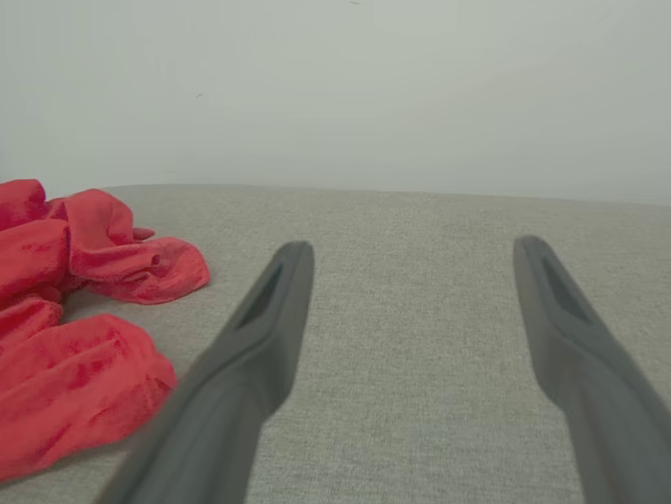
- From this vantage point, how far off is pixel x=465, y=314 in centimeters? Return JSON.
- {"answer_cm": 31.5}
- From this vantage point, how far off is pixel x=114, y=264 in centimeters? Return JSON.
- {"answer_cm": 34.3}
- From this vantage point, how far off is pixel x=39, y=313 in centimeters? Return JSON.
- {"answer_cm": 31.9}
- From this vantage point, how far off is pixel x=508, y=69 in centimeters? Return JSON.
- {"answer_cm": 58.0}
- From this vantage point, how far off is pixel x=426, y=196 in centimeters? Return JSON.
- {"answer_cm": 49.4}
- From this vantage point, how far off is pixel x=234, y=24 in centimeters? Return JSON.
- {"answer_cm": 63.7}
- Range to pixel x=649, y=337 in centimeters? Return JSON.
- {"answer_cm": 28.0}
